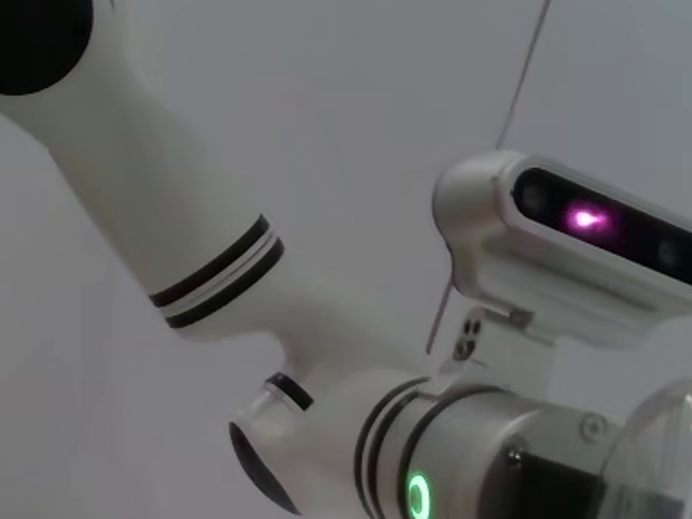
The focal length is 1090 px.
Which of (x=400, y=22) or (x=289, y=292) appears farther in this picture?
(x=400, y=22)

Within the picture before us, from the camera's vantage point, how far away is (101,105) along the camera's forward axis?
38.9 centimetres

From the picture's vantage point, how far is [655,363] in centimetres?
75.1

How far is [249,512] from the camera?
74.1 centimetres

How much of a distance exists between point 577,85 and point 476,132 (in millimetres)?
74

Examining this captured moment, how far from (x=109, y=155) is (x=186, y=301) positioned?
6.4cm

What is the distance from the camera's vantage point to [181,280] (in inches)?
16.32

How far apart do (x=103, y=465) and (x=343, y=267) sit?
208mm

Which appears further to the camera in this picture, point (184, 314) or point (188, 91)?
point (188, 91)

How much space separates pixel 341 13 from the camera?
0.71m

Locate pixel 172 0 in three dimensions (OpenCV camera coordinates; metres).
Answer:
(-0.115, -0.171, 0.708)

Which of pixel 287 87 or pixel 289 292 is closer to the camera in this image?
pixel 289 292

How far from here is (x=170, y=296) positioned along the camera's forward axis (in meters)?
0.42

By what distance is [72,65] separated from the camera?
1.242 feet

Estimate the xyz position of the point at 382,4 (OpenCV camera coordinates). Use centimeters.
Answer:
(2.5, -16.9, 71.6)

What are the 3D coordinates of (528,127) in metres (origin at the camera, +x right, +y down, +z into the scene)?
(0.122, -0.089, 0.731)

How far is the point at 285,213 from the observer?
72.5 centimetres

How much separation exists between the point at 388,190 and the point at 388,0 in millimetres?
125

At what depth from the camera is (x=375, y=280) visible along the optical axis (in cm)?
73.3

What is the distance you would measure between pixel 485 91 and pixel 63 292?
1.020ft

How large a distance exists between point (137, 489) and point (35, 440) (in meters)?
0.08
